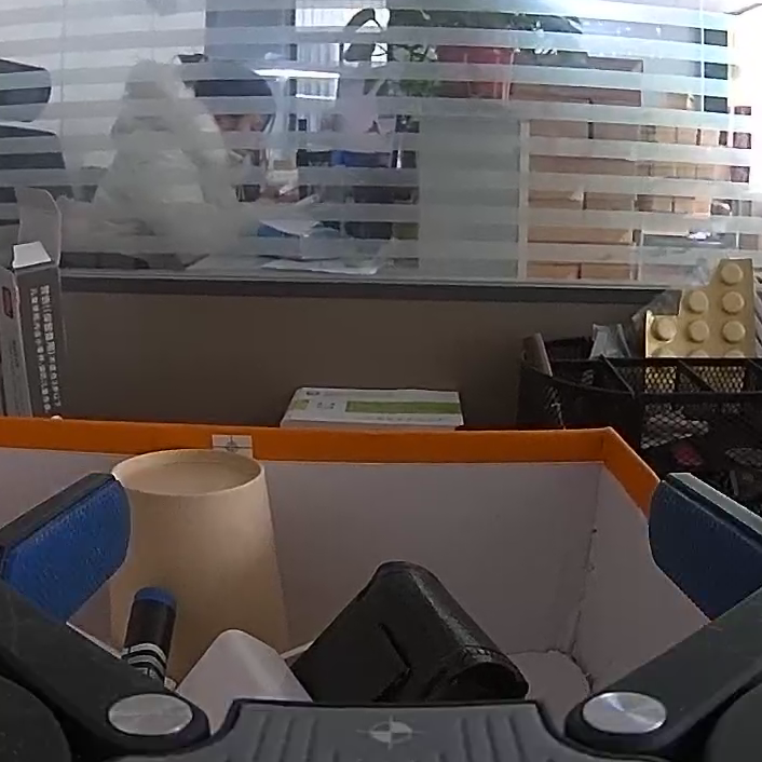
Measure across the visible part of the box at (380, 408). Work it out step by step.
True span: about 9.2 cm
Opposite edges: (288, 407), (460, 409)
Span in pixels = sqrt((460 - 288)^2 + (409 - 407)^2) = 172 px
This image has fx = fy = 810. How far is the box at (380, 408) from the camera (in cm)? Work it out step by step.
Distance from the camera = focal length * true span / span in pixels = 810 * 9.2 / 172 = 43.3 cm
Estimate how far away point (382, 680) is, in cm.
19.2
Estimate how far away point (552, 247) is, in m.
0.449
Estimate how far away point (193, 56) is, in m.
0.438
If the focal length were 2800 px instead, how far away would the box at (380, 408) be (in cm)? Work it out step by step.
Distance from the camera = focal length * true span / span in pixels = 2800 * 9.2 / 172 = 149.8 cm
